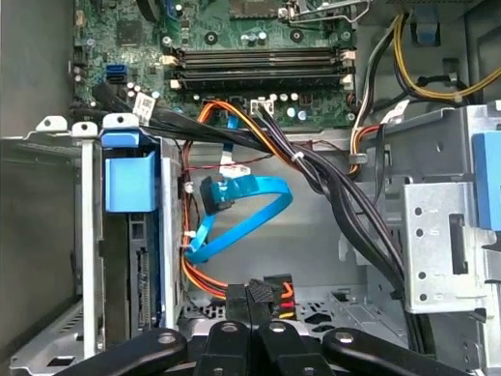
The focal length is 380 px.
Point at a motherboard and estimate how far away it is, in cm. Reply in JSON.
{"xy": [199, 11], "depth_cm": 33.6}
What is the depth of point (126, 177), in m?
0.187
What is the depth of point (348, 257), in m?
0.340
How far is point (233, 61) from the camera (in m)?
0.325
